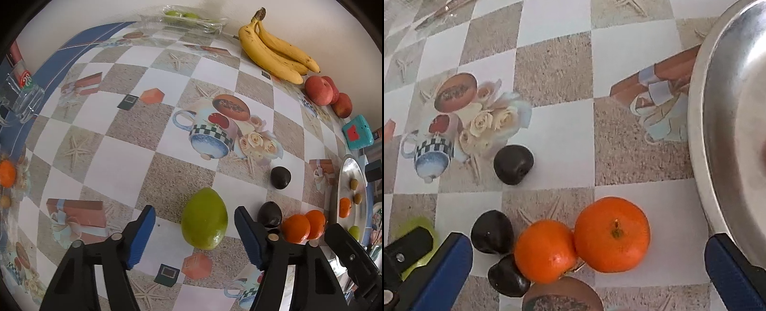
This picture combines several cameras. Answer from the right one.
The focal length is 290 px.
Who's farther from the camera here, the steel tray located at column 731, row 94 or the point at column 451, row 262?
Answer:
steel tray located at column 731, row 94
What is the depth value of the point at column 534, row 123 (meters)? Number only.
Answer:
0.210
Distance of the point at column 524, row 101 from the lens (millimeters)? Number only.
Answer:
220
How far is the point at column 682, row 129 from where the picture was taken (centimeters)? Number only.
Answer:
17.3
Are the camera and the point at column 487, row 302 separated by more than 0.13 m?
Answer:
yes
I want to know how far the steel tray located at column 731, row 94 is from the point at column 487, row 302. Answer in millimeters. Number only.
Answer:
211
